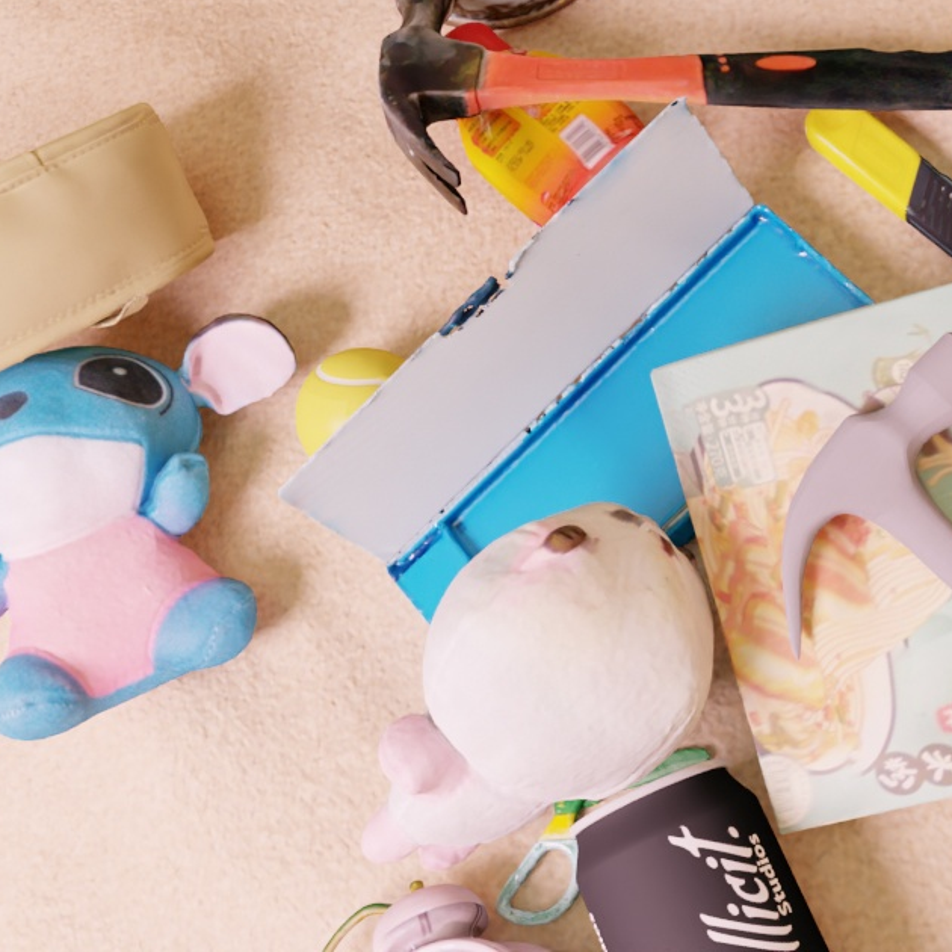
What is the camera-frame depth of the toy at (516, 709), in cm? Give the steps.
Opposite edges: (652, 520), (368, 859)
Actual size parallel to the image plane ~ 17.5 cm
Size in the image = sqrt((652 - 368)**2 + (859 - 520)**2) = 442 px
Focal length ~ 1390 px
Distance from the camera = focal length * actual size / size in the image = 1390 * 17.5 / 442 = 55.0 cm
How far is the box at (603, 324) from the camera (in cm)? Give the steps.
Opposite edges: (780, 218), (403, 595)
Actual size parallel to the image plane ~ 23.0 cm
Size in the image = sqrt((780 - 403)**2 + (595 - 218)**2) = 533 px
Distance from the camera = focal length * actual size / size in the image = 1390 * 23.0 / 533 = 60.0 cm
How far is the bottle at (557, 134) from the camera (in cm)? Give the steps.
Opposite edges: (448, 31), (597, 173)
Actual size parallel to the image plane ~ 10.2 cm
Size in the image = sqrt((597 - 448)**2 + (173 - 31)**2) = 206 px
Distance from the camera = focal length * actual size / size in the image = 1390 * 10.2 / 206 = 68.8 cm
